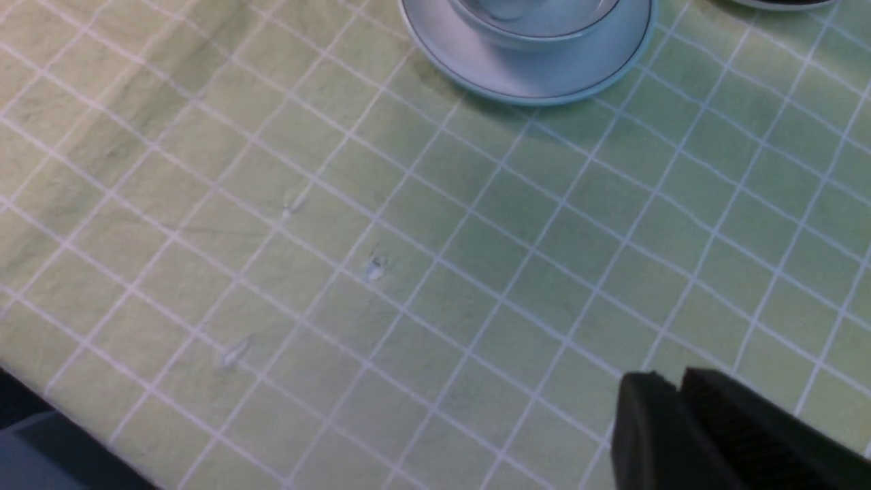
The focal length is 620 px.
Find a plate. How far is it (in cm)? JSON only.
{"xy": [554, 77], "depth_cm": 41.8}
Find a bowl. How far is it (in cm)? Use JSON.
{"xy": [561, 21], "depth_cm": 40.0}
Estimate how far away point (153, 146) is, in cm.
39.7
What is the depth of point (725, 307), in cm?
39.9
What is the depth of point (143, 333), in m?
0.366
